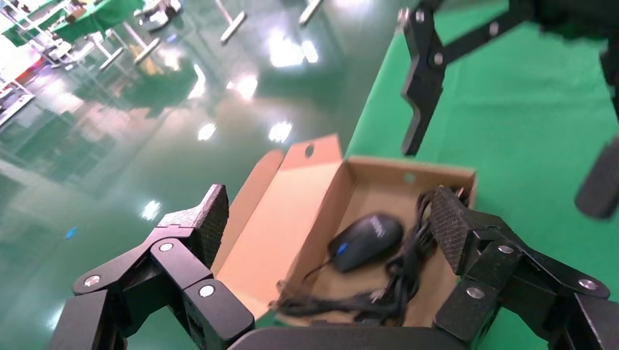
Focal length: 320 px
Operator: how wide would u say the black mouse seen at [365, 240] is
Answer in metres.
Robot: 0.058 metres
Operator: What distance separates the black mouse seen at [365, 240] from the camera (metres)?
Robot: 0.410 metres
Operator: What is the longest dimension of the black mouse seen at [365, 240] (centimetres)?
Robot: 11.0 centimetres
